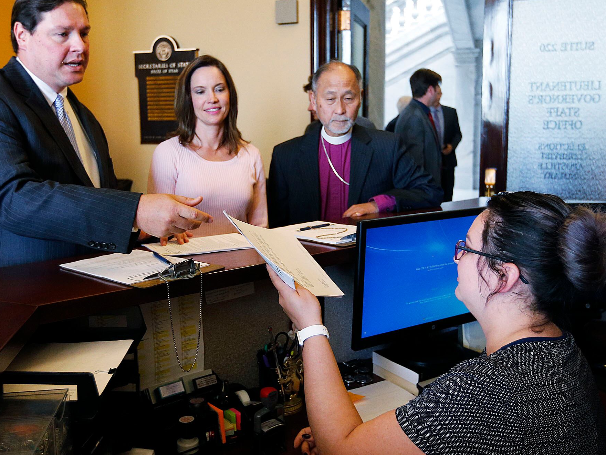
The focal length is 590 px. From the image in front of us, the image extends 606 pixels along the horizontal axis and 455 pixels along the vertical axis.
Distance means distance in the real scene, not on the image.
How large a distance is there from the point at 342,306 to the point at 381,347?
164 mm

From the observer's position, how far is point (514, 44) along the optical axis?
3368 millimetres

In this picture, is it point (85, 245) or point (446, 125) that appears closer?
point (85, 245)

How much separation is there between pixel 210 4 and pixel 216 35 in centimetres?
20

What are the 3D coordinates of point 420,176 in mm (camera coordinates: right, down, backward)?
(511, -222, -2589)

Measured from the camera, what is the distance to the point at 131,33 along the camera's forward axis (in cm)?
405

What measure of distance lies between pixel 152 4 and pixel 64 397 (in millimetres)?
3644

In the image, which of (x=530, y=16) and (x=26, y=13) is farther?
(x=530, y=16)

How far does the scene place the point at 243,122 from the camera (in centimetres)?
382

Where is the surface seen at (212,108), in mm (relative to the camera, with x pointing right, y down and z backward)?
(-351, -463, -2299)

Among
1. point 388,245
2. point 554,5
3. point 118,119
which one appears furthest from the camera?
point 118,119

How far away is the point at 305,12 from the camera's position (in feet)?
11.7

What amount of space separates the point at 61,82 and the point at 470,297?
1.17 meters

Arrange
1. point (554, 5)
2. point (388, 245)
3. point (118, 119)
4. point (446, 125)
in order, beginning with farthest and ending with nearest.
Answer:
point (446, 125) → point (118, 119) → point (554, 5) → point (388, 245)

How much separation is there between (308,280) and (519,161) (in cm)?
278

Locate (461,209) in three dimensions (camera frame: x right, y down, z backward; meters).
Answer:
(0.41, -0.05, -1.54)

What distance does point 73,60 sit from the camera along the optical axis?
153 centimetres

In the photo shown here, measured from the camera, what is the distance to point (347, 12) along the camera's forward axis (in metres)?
3.57

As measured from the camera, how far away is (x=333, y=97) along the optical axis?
2523mm

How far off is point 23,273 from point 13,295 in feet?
0.60

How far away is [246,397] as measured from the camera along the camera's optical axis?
1.34 metres

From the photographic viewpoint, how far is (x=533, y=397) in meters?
0.83

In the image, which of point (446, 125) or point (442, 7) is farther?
point (442, 7)
